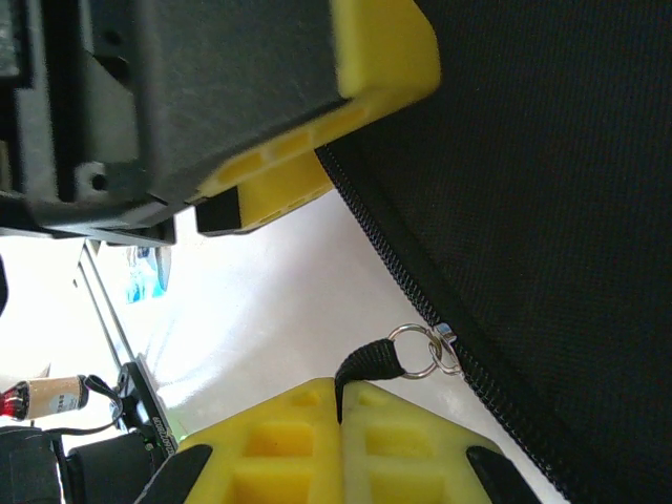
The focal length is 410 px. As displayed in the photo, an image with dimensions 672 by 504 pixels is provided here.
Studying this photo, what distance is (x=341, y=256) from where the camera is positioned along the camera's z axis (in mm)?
235

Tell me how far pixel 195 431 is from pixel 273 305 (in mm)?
144

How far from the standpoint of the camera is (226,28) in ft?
0.220

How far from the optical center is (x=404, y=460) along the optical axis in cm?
6.0

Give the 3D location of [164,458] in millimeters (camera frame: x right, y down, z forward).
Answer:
(-146, 181, 355)

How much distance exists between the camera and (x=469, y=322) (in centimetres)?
13.8

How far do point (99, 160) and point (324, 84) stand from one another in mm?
44

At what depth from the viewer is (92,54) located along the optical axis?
0.070 metres

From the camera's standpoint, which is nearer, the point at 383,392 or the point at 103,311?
the point at 383,392

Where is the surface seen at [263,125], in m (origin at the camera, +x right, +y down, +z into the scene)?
(-0.011, -0.020, 0.067)

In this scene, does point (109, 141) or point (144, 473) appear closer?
point (109, 141)

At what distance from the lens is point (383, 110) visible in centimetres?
8.2

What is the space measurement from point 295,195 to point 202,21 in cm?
8.9

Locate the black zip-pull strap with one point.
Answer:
(370, 365)

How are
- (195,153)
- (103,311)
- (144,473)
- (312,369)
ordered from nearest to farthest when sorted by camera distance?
(195,153) → (312,369) → (144,473) → (103,311)

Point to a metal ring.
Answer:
(416, 351)

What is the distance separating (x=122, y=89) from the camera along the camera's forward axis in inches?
2.93

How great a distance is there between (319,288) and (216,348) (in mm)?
120

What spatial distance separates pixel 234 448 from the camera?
62 millimetres
